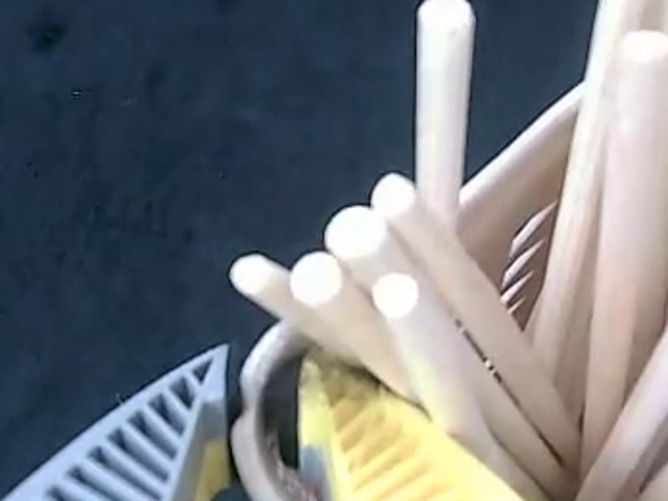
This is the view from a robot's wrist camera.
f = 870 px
Please identify which of pixel (x=60, y=500) and pixel (x=196, y=354) is nearest the camera.
pixel (x=60, y=500)
Taking depth into account, what's the distance between pixel (x=196, y=354) and pixel (x=200, y=148) (centimeters)?
My estimate is 6.3 cm.
I want to know how far pixel (x=265, y=0) is from the camera. (Unit: centimeters)
It's roughly 27.6 cm from the lens.
Give an estimate of the distance between pixel (x=60, y=500) and pixel (x=265, y=0). (Unit: centimeters)
Roughly 20.9 cm.
depth of pixel (x=486, y=41)
(Unit: centimeters)
That's 26.9 cm.
Q: distance between pixel (x=363, y=187) and pixel (x=8, y=215) (centimeters)?
Estimated: 10.8 cm.
Tell me the distance from the camera to pixel (x=200, y=148). (Unit: centimeters)
It's roughly 26.5 cm from the lens.
